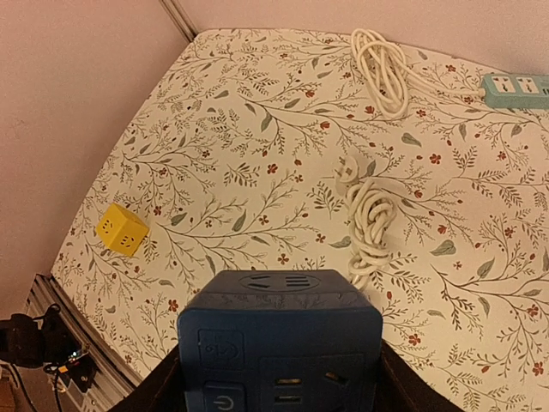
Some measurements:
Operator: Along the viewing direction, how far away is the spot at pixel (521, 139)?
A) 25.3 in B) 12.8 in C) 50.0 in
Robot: B
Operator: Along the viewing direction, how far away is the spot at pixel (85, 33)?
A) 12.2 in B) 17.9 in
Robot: B
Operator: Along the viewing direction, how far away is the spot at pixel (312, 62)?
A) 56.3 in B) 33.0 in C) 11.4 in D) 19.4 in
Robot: D
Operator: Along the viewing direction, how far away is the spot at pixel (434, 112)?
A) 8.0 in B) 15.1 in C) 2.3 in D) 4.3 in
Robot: B
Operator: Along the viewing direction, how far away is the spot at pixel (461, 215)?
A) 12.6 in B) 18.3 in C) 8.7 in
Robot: A
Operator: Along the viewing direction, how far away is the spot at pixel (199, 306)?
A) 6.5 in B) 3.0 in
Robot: B
